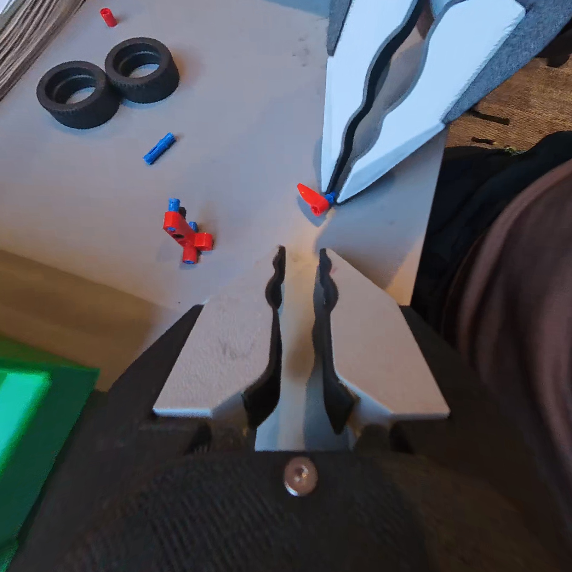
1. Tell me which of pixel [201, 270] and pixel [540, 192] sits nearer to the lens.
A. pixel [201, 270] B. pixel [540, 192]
A.
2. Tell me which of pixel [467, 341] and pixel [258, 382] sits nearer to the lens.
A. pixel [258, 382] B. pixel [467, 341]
A.
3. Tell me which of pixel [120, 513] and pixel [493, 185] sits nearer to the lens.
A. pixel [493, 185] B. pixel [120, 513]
B.
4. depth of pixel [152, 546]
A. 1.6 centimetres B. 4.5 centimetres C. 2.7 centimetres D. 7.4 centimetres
B.
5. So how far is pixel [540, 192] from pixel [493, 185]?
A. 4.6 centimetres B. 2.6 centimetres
A.
